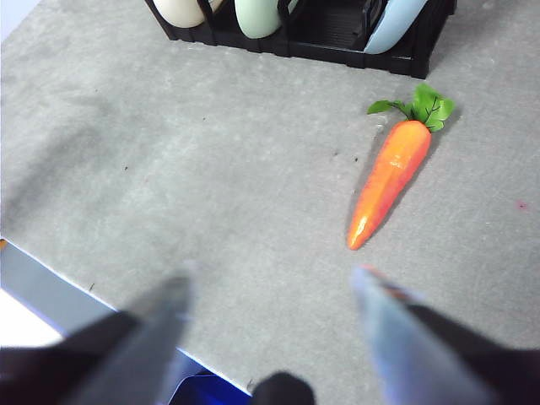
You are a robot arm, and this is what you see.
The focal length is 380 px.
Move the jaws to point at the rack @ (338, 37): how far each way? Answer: 8.1 centimeters right; 9.1 centimeters up
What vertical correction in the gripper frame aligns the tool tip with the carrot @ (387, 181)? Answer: 4.2 centimeters down
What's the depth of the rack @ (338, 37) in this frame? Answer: 49.0 centimeters
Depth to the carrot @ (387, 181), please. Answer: 36.3 centimeters
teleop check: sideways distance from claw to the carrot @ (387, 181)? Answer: 10.6 centimeters right
